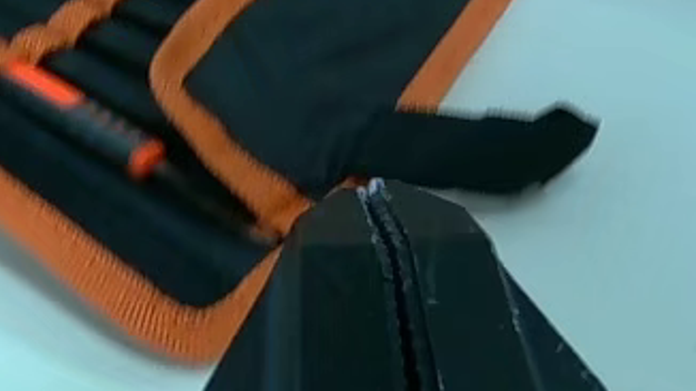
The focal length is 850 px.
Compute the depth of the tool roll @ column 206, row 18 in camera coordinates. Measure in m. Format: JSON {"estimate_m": 0.211}
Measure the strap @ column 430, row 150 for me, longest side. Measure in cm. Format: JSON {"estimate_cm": 5.3}
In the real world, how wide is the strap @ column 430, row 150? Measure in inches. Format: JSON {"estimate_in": 0.6}
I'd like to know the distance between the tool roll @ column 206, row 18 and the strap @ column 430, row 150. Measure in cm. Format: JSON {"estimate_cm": 6.5}
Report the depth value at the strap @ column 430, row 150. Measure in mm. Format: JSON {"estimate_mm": 191}
